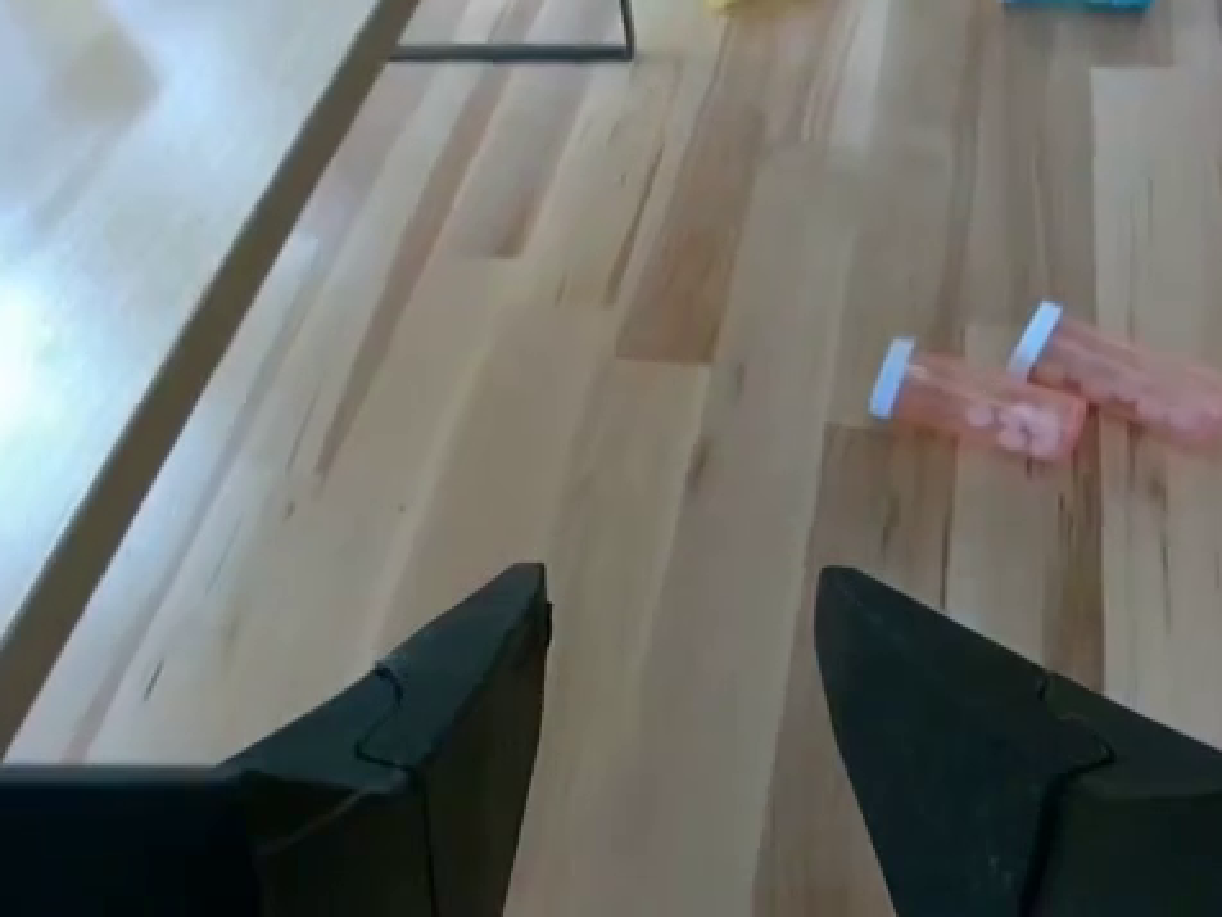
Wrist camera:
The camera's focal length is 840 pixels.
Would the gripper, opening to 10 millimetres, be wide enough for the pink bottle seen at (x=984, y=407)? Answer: no
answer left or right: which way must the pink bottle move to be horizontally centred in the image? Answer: left
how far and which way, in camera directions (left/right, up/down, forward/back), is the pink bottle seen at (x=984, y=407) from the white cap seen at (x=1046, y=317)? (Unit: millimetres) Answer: 15 millimetres left / 28 millimetres down / 12 millimetres forward
